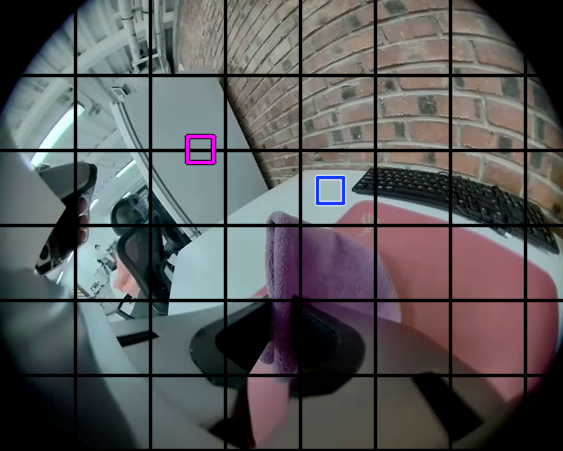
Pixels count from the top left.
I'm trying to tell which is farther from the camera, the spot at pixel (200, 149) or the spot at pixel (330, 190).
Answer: The spot at pixel (200, 149)
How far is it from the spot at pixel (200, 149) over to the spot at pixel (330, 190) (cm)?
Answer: Around 64.1 centimetres
